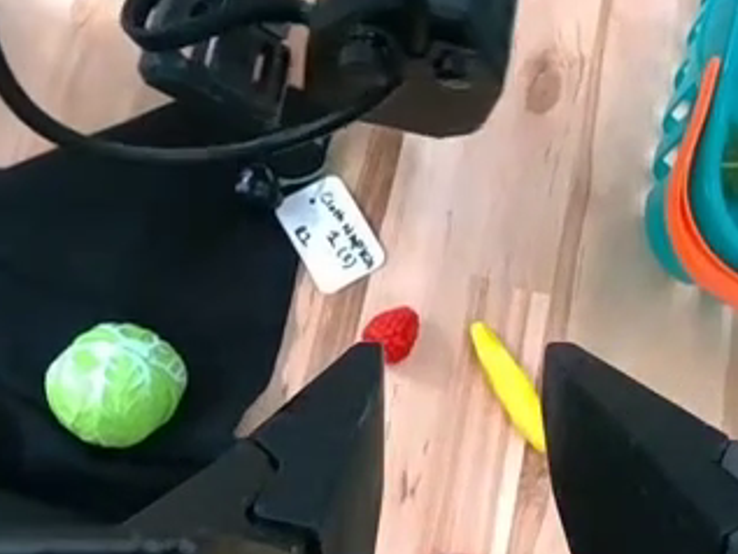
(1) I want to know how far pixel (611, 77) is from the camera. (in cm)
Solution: about 39.7 centimeters
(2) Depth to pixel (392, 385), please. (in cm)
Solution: about 35.2 centimeters
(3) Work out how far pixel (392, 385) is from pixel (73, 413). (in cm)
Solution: about 13.6 centimeters
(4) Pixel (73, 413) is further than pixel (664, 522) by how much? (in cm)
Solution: about 22.8 centimeters
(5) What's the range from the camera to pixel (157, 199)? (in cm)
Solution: about 34.9 centimeters
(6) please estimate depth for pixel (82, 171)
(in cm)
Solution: about 34.5 centimeters
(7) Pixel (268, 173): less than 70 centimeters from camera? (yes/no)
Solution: yes
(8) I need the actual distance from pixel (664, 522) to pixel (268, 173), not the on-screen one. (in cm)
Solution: about 30.0 centimeters
